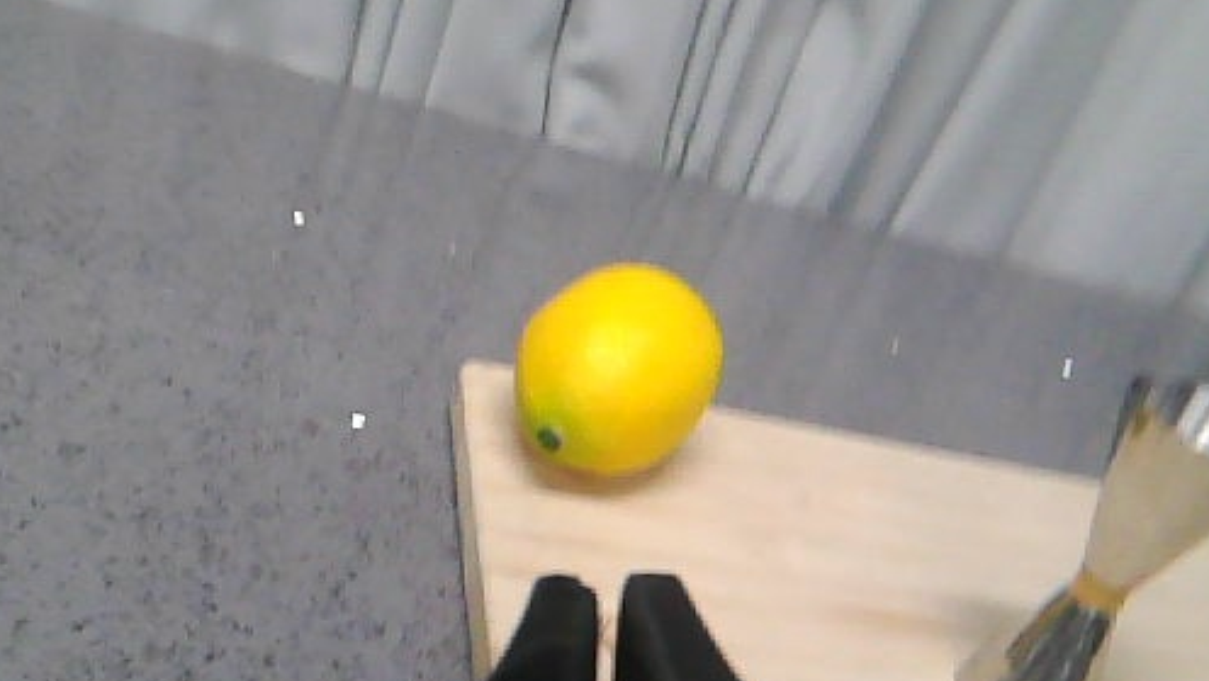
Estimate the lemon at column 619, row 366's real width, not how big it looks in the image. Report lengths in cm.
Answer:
7.0
